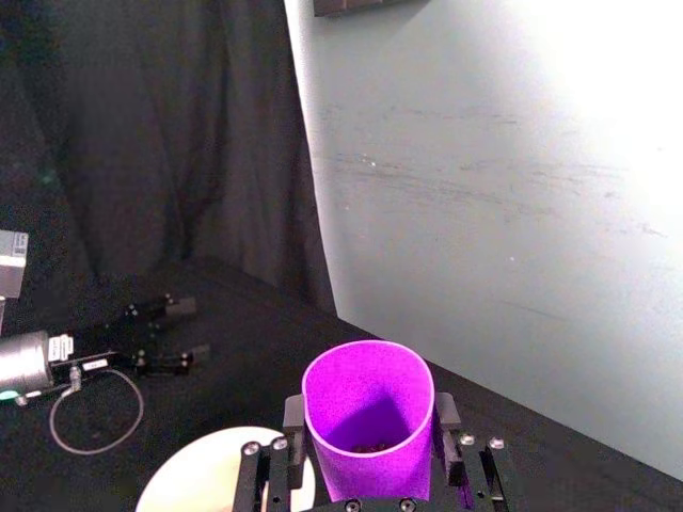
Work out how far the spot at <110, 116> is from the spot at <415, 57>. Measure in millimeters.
I'd say 572 millimeters.
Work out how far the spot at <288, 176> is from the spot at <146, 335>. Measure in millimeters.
I'd say 587 millimeters.
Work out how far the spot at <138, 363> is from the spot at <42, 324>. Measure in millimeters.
I'd say 450 millimeters.
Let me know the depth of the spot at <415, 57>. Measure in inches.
The spot at <415, 57> sits about 29.8 inches away.
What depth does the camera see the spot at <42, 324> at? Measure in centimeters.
Depth: 74.2 centimeters.
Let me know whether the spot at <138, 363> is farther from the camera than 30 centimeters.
Yep.
